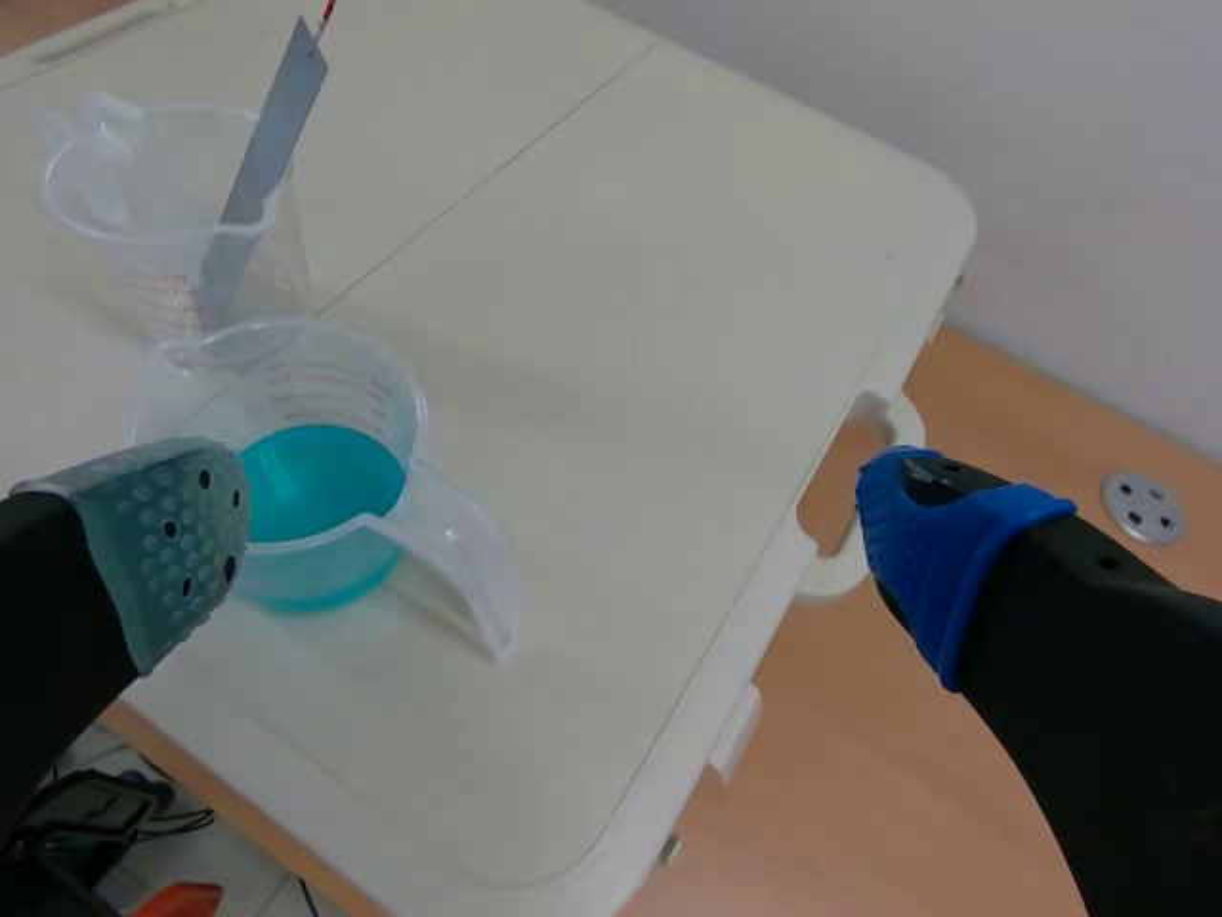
Q: To remove the metal plate at (1138, 501) from the shot by discarding one half, right or left, which half goes?
A: Right
Q: In a 1x2 grid whose cells are indexed by decreasing x, which cell contains the blue solution, column 0 or column 1?
A: Column 1
